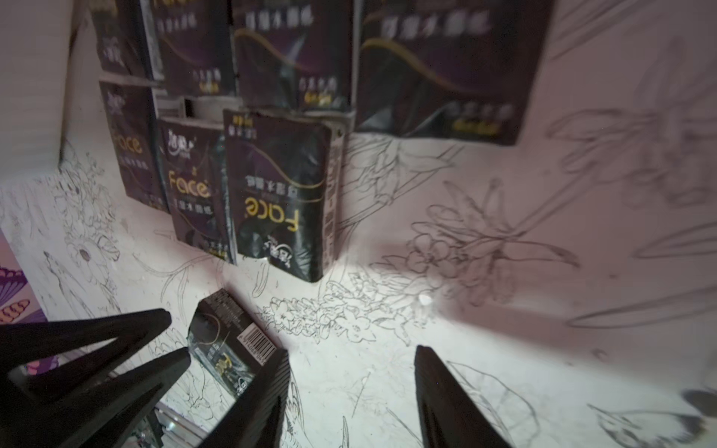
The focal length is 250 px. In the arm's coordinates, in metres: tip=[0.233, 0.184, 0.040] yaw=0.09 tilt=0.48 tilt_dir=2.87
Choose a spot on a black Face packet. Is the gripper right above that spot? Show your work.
Black Face packet: pixel (192, 139)
Where the gripper would land: (383, 311)
Error right in the picture: about -0.084 m
Error up in the picture: about 0.075 m
Picture right, in the arm's axes = (cos(yaw), sin(yaw)) = (cos(0.09), sin(0.09)) = (0.996, 0.090)
Picture up, in the arm's axes = (-sin(yaw), cos(yaw)) = (-0.090, 0.996)
Move = error right * picture right + error up * picture up = -0.084 * (0.996, 0.090) + 0.075 * (-0.090, 0.996) = (-0.090, 0.067) m
New position = tip + move = (0.233, 0.184) + (-0.090, 0.067) = (0.143, 0.251) m
Distance to move = sqrt((-0.090)^2 + 0.067^2) = 0.112 m
Lined up (within 0.02 m)? 0.112 >= 0.02, so no
